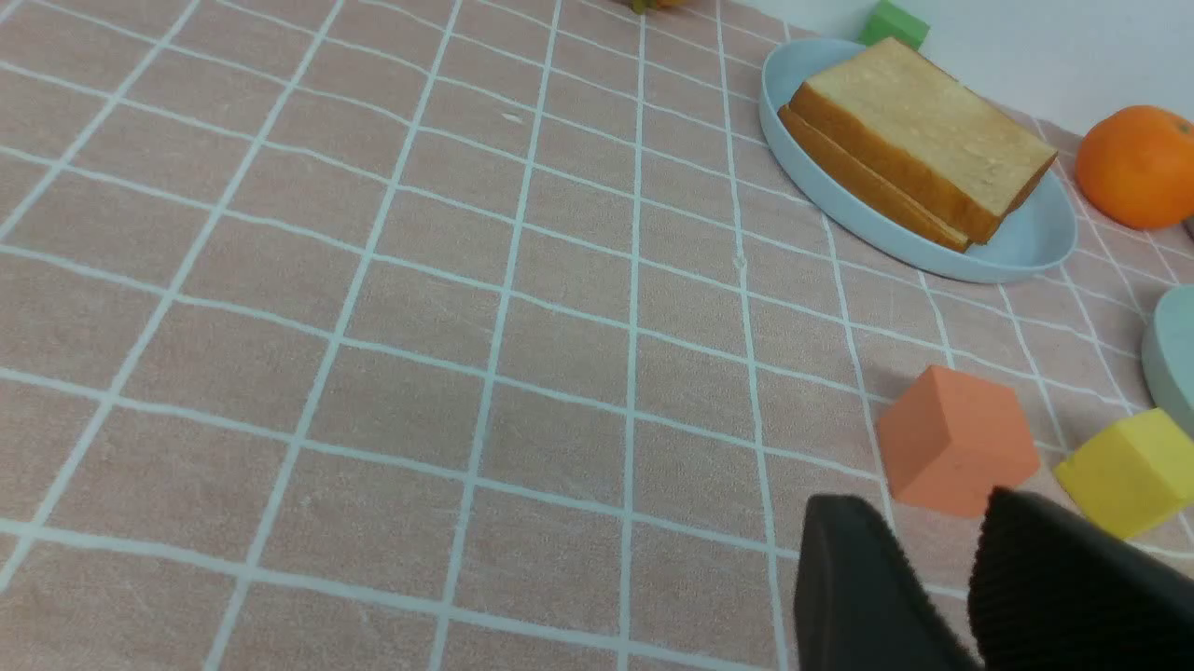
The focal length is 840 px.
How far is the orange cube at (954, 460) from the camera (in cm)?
30.0
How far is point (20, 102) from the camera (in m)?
0.287
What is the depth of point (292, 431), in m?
0.245
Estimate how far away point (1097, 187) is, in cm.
52.2
